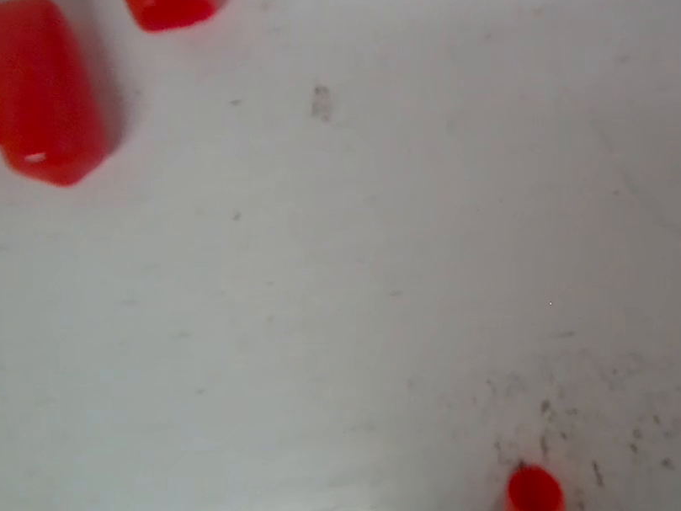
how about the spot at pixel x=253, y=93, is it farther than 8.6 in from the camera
Nope
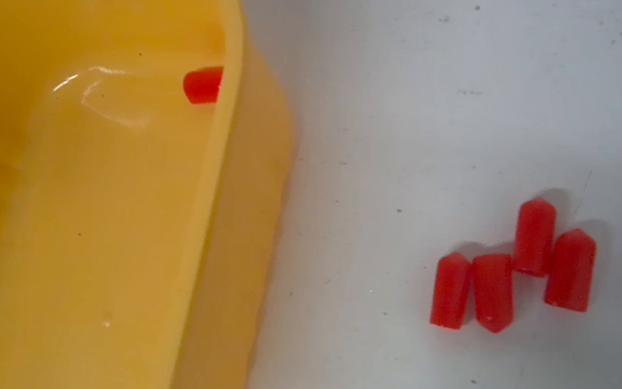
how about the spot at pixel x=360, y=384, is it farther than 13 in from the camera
Nope
